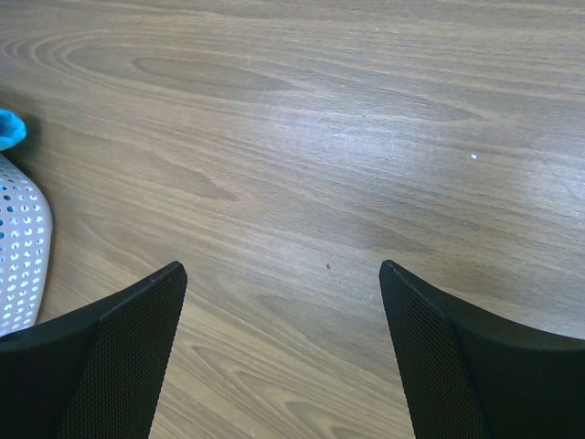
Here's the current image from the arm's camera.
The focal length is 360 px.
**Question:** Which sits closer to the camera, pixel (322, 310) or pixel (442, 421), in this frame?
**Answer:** pixel (442, 421)

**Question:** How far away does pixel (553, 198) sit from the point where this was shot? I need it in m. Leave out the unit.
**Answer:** 0.166

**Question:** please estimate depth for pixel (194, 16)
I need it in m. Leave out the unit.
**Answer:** 0.257

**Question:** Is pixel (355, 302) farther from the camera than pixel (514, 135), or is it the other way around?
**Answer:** pixel (355, 302)

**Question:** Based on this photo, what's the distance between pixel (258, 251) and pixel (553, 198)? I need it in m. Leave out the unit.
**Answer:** 0.172

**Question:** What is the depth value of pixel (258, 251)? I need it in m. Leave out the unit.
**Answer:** 0.250

